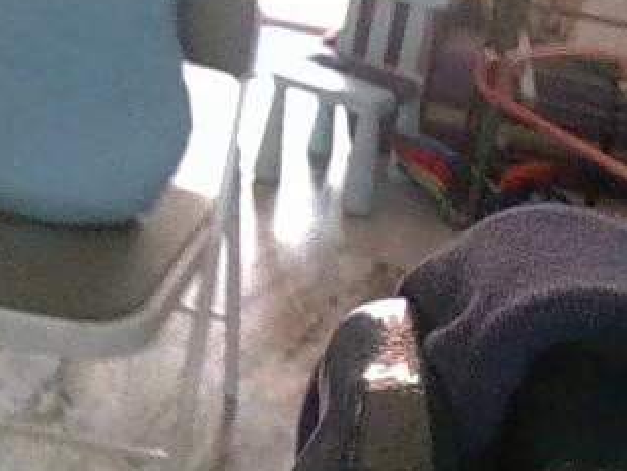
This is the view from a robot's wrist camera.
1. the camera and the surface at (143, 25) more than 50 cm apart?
Yes.
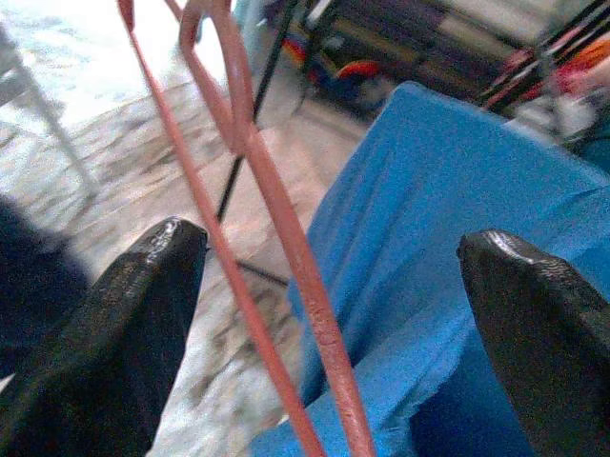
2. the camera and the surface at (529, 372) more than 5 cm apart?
Yes.
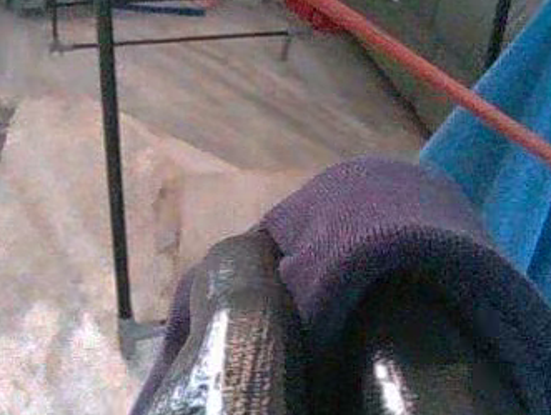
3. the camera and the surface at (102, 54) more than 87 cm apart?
No.
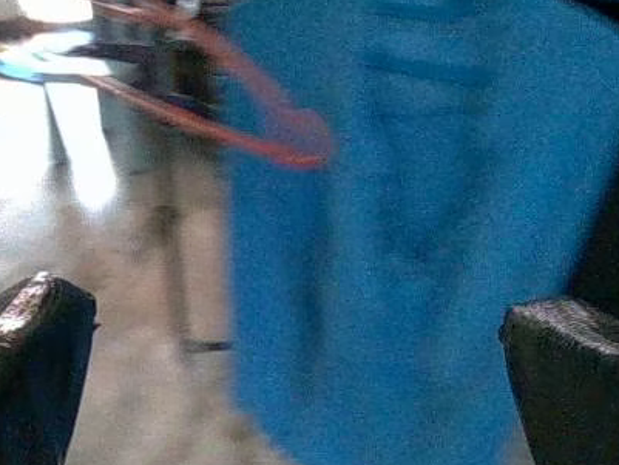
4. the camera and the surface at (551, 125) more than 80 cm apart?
No.
